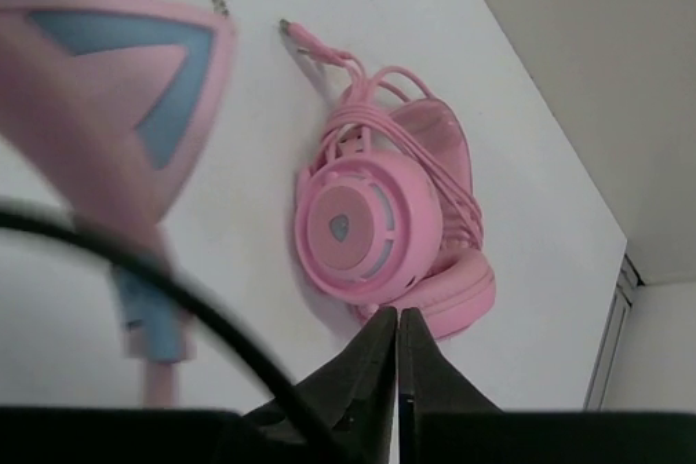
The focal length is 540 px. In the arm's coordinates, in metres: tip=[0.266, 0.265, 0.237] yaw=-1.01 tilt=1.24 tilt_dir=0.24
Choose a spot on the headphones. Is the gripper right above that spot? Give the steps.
Headphones: at (371, 226)
Spot straight below the gripper: (144, 351)
Offset right in the image ≈ 0.098 m
Offset up in the image ≈ 0.077 m
Image right, in the arm's axes = (cos(yaw), sin(yaw)) = (cos(-1.01), sin(-1.01)) = (0.532, -0.847)
Image up, in the arm's axes = (-sin(yaw), cos(yaw)) = (0.847, 0.532)
Move = offset right × image right + offset up × image up = 0.098 × (0.532, -0.847) + 0.077 × (0.847, 0.532) = (0.117, -0.042) m
Goal = tip + move = (0.266, 0.265) + (0.117, -0.042) = (0.383, 0.223) m
Length of the move = √(0.117² + (-0.042)²) = 0.124 m
Lined up (within 0.02 m)? 0.124 ≥ 0.02, so no
